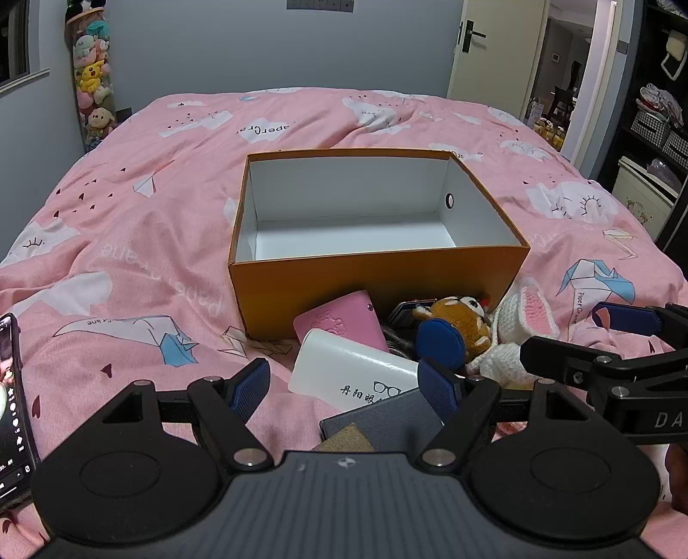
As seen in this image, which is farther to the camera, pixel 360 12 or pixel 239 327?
pixel 360 12

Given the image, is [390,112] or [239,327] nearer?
[239,327]

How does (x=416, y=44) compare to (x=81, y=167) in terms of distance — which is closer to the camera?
(x=81, y=167)

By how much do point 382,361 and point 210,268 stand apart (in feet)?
0.77

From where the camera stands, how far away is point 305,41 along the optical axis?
160.2 cm

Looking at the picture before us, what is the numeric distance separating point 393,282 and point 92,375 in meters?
0.27

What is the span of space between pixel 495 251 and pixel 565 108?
4.92 metres

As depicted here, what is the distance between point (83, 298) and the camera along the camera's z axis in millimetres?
239

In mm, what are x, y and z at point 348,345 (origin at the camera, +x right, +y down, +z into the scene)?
(3, 48, 267)

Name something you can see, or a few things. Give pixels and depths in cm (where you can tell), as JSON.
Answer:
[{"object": "pink card holder", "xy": [344, 320], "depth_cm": 29.0}, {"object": "phone", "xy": [11, 409]}, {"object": "brown plush toy", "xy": [460, 327], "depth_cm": 26.6}, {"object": "empty orange box", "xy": [379, 275], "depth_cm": 29.8}, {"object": "pink-and-white knitted bunny", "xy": [525, 318], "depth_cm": 23.0}, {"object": "open door", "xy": [495, 52], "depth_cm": 170.9}]

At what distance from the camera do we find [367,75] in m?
1.84

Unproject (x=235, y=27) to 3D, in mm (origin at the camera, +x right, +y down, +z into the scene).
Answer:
(-683, -1622, 1416)

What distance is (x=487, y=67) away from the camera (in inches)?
70.79

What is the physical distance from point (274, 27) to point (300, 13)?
0.19 metres

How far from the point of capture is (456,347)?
0.25 meters

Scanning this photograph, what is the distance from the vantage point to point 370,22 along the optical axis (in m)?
1.58

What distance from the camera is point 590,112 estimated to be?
2.15 metres

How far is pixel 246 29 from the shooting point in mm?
1446
